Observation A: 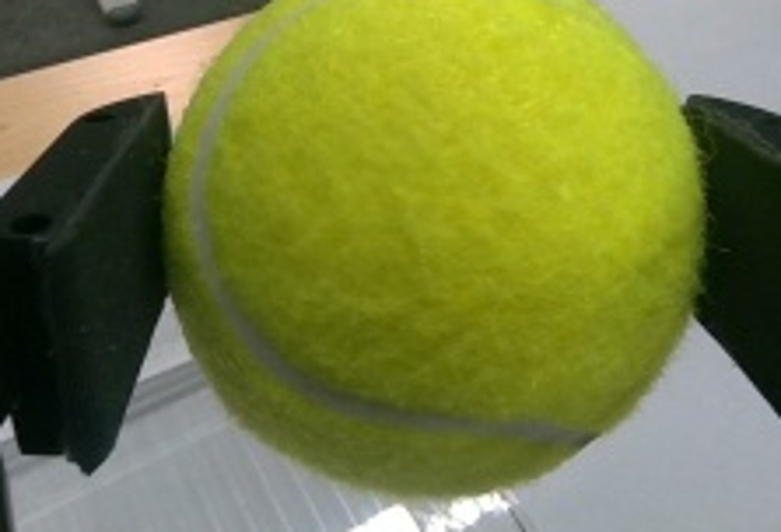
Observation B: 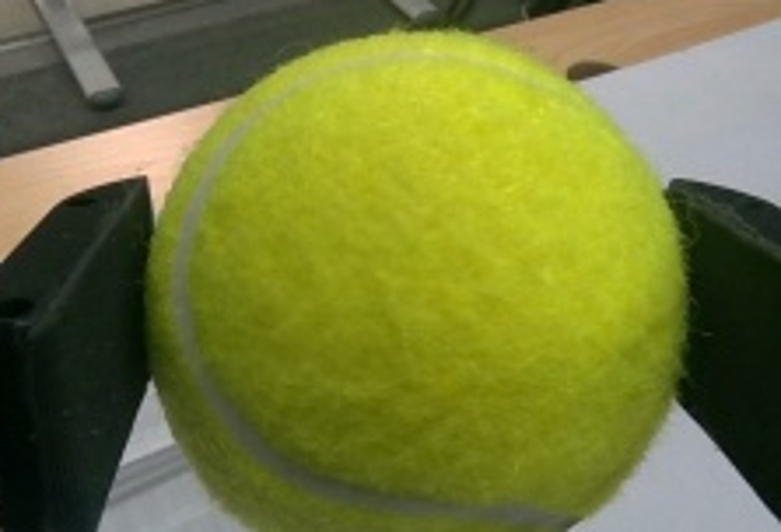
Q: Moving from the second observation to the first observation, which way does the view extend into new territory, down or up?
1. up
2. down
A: 2
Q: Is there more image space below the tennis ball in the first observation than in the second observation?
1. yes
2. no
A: 1
